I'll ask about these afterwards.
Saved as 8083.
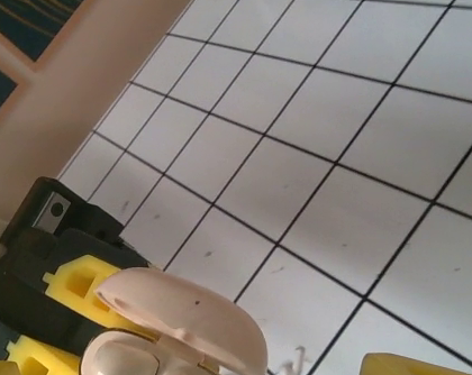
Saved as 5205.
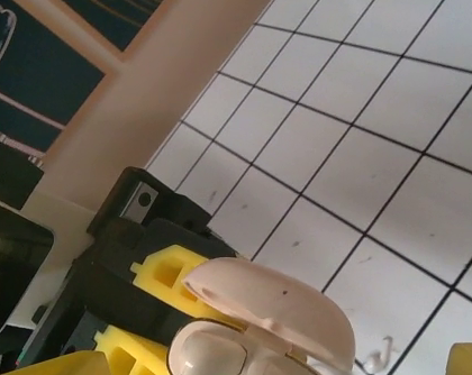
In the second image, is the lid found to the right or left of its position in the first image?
right
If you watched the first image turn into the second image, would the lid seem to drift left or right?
right
